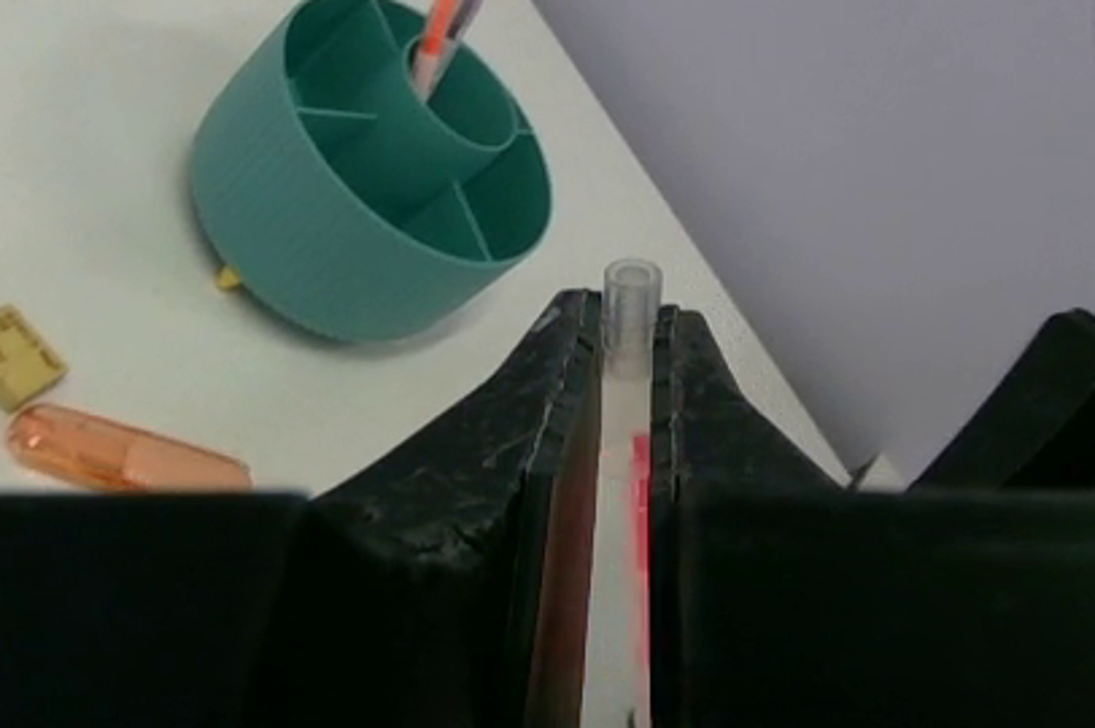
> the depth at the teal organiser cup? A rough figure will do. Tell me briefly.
About 42 cm from the camera.
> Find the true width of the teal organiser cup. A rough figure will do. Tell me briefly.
Around 13 cm across.
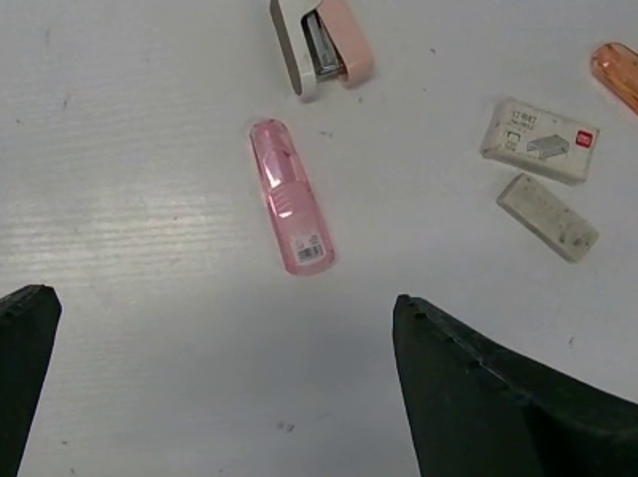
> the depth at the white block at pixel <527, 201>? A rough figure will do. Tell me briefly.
About 34 cm from the camera.
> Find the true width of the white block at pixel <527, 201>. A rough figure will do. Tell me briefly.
Around 2 cm across.
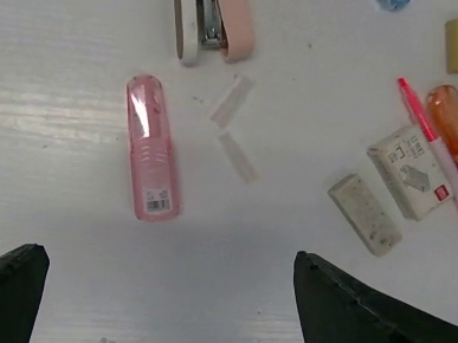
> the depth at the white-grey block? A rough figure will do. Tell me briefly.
About 29 cm from the camera.
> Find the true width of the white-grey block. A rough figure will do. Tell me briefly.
Around 2 cm across.
